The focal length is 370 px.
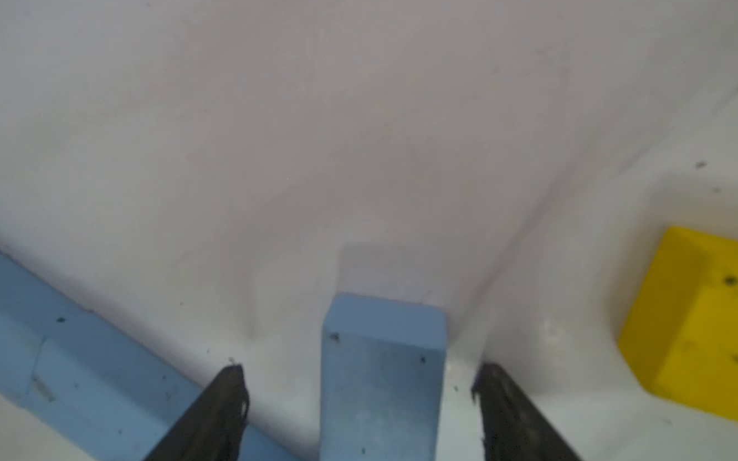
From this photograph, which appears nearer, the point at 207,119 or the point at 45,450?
the point at 207,119

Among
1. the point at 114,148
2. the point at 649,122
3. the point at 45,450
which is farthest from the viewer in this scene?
the point at 45,450

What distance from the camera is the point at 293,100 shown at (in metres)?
0.085

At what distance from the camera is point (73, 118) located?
0.095 m

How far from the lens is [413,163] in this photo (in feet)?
0.284

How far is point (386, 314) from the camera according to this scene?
96 millimetres

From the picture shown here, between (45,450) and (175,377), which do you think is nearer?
(175,377)

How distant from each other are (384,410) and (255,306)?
43 millimetres

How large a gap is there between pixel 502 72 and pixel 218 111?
0.221 feet

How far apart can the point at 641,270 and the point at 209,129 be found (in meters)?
0.107

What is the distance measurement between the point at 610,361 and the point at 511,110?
0.063 m

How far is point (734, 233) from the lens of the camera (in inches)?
3.21

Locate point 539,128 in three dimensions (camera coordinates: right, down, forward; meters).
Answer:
(0.037, -0.021, 0.079)

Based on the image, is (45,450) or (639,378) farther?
(45,450)

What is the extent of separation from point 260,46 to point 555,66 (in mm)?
65

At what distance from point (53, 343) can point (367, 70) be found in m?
0.110

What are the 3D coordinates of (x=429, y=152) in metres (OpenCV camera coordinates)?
(0.014, -0.017, 0.085)

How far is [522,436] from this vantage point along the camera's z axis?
79 mm

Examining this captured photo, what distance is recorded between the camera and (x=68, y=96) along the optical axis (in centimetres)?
9.3

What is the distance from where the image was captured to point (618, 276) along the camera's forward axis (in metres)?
0.089

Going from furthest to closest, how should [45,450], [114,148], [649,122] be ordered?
[45,450]
[114,148]
[649,122]

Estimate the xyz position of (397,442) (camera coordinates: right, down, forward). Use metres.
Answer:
(0.007, 0.047, 0.098)

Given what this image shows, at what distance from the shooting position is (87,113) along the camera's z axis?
9.4 cm
